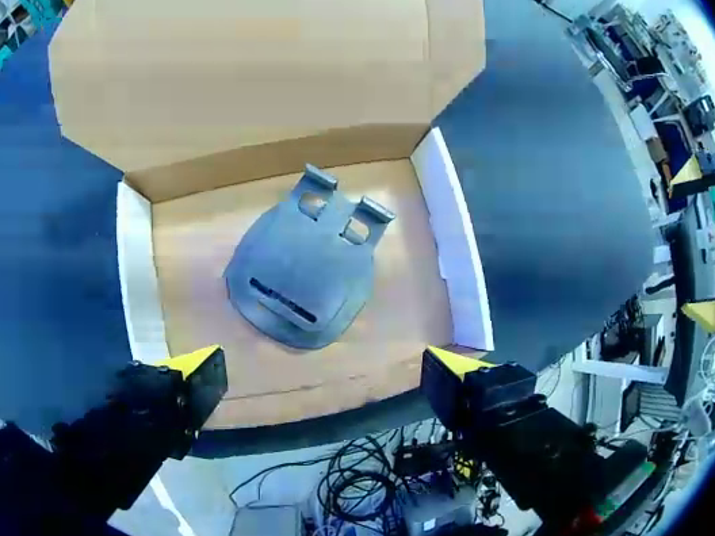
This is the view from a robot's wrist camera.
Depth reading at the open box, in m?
0.154
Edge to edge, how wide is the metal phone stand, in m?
0.079
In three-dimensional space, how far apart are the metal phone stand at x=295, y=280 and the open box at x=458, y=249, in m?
0.094
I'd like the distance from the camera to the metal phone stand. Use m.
0.153
